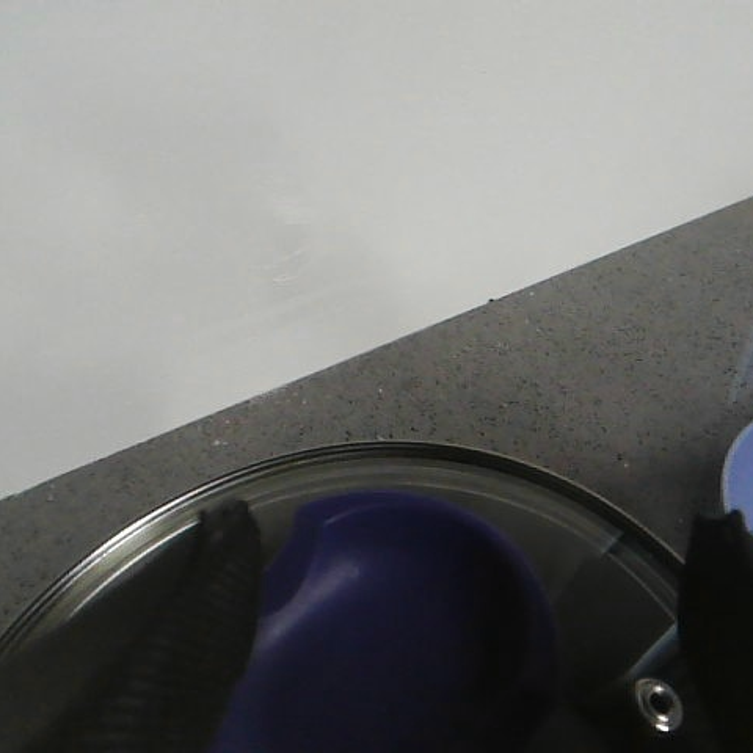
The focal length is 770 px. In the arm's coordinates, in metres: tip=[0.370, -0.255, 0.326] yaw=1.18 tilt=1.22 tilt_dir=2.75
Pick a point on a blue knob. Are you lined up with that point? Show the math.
Blue knob: pixel (396, 628)
Where the gripper would land if it went straight down: (455, 727)
Offset right in the picture ≈ -0.013 m
Offset up in the picture ≈ 0.019 m
Picture right, in the arm's axes = (cos(yaw), sin(yaw)) = (cos(1.18), sin(1.18)) = (0.381, 0.925)
Picture up, in the arm's axes = (-sin(yaw), cos(yaw)) = (-0.925, 0.381)
Move = offset right × picture right + offset up × picture up = -0.013 × (0.381, 0.925) + 0.019 × (-0.925, 0.381) = (-0.023, -0.005) m
Target = tip + move = (0.370, -0.255) + (-0.023, -0.005) = (0.347, -0.260) m
Distance to move = √((-0.023)² + (-0.005)²) = 0.024 m
Lined up (within 0.02 m)? 0.024 ≥ 0.02, so no
